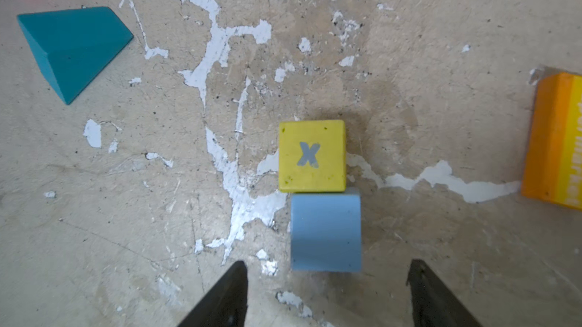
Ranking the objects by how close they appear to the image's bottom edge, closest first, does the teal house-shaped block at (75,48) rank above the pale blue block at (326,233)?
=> no
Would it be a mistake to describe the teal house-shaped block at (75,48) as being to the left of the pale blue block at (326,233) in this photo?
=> no
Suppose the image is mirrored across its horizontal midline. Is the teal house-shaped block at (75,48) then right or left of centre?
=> left
